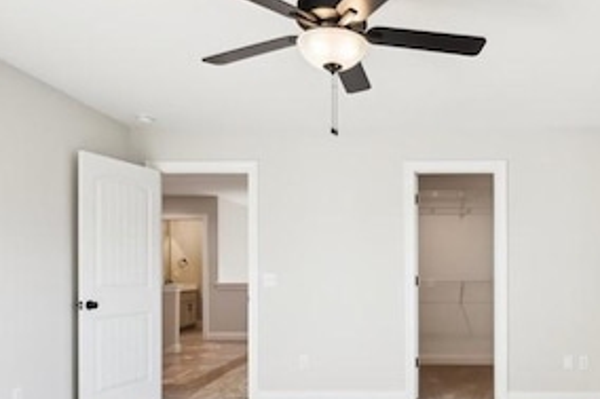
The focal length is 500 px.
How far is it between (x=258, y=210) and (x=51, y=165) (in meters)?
1.52

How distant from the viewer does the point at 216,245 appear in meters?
8.91

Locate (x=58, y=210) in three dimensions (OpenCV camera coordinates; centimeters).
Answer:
(-161, 13, 398)

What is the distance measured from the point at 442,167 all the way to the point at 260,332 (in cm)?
219

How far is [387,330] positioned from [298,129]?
6.32ft

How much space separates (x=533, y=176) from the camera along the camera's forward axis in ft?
13.4

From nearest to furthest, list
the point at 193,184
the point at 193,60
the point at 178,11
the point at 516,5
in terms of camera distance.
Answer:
the point at 516,5 < the point at 178,11 < the point at 193,60 < the point at 193,184

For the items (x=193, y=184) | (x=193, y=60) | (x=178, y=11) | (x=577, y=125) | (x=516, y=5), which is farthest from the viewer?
(x=193, y=184)

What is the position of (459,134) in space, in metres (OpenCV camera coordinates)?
(1.46, -0.56, 4.30)

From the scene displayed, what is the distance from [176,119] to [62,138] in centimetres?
85

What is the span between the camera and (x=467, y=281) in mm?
6220

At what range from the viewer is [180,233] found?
1049 centimetres

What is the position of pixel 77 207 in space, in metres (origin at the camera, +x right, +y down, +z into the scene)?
(-1.55, 0.11, 4.13)

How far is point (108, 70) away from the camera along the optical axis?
11.7 ft

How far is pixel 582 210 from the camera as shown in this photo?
394 cm

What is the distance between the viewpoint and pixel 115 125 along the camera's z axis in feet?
15.5

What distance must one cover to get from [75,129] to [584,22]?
3.54 meters

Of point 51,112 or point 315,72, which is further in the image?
point 51,112

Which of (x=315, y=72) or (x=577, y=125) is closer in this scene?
(x=315, y=72)

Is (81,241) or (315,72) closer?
(315,72)

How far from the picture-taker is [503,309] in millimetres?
3974

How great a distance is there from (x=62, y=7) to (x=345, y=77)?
1.39m

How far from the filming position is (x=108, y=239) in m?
4.24
